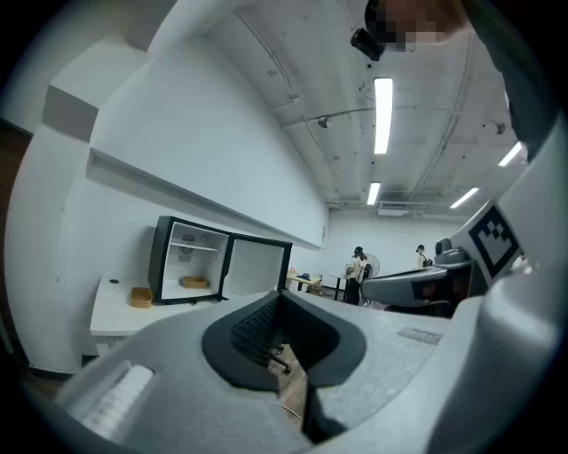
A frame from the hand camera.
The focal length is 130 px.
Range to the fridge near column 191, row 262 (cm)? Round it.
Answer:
The depth is 84 cm.
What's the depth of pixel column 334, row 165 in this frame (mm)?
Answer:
The depth is 2999 mm.
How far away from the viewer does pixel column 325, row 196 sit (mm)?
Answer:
About 4172 mm.
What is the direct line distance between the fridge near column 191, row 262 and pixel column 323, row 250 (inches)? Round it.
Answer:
Around 183 in.
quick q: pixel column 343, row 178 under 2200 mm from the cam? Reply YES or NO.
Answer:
NO
